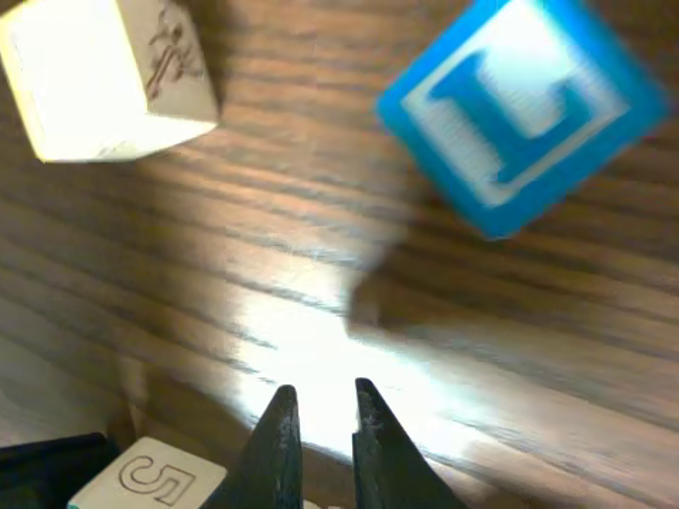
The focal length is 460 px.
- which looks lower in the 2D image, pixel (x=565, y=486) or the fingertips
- pixel (x=565, y=486)
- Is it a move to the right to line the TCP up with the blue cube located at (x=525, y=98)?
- yes
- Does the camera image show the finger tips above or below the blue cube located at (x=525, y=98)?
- below
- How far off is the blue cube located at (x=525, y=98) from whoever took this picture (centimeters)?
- 6.7 cm
